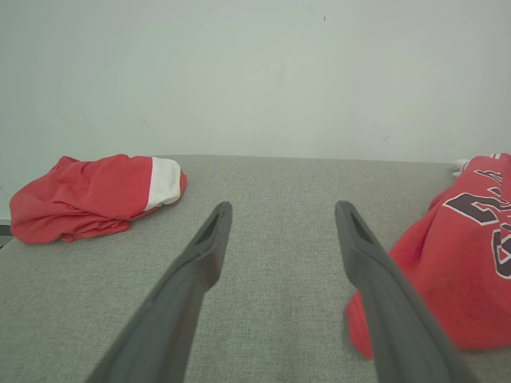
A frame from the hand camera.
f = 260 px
Can you tell how far the bunched cloth is from the camera in centimeters?

27.9 cm.

How long do you think the bunched cloth is in centimeters?

19.9 cm.

Where along the depth axis is the garment, counting from the camera in centimeters?

22.4 cm.

